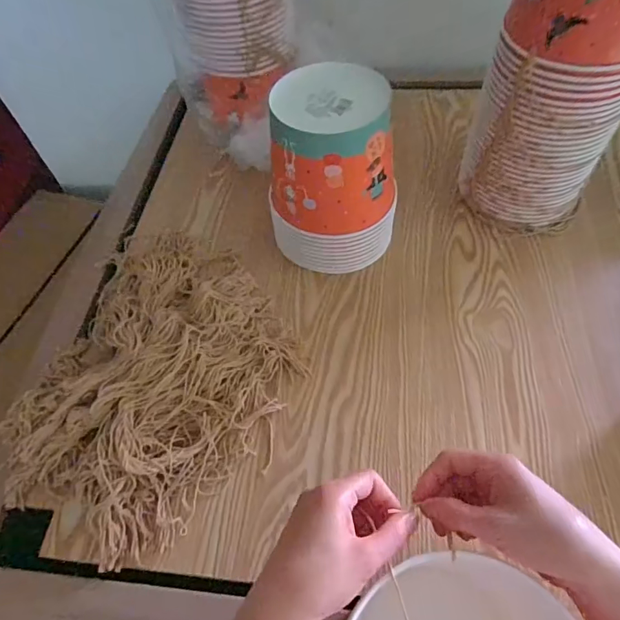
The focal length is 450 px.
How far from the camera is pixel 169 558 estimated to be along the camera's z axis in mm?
428

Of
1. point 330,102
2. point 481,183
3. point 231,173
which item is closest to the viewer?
point 330,102

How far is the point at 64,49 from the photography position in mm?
1157

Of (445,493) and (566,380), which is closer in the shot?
(445,493)

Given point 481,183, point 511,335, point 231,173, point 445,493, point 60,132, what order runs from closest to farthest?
point 445,493 → point 511,335 → point 481,183 → point 231,173 → point 60,132

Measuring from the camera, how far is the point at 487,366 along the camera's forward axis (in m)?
0.518

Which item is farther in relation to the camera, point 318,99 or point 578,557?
point 318,99

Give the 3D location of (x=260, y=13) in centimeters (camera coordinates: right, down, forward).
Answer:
(-6.4, -38.2, 57.7)

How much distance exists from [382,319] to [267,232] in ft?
0.704

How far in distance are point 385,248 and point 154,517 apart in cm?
42.3

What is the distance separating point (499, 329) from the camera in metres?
0.544

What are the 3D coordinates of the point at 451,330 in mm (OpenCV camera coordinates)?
(174, 26, 547)

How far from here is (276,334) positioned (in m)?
0.548

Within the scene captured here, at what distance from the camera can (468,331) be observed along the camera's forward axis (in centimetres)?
54.5

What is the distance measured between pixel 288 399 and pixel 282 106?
31.7cm

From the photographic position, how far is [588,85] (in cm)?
46.4

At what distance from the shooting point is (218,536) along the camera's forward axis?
17.21 inches

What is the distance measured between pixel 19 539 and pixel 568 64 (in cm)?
73.5

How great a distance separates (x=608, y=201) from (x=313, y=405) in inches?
20.29

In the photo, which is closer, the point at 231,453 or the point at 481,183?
the point at 231,453

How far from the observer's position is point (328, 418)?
0.496 m

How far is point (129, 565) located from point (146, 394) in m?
0.159

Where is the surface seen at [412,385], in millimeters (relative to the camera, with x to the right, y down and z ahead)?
(117, 86, 510)
